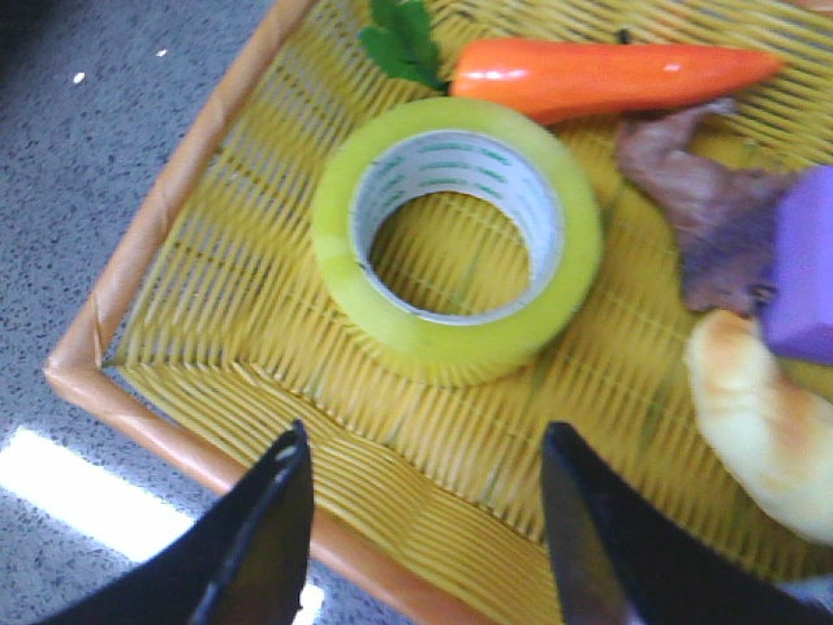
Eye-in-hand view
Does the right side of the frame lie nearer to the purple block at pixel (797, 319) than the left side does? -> yes
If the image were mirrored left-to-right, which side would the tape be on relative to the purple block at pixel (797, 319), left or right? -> right
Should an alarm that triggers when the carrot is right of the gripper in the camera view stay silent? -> no
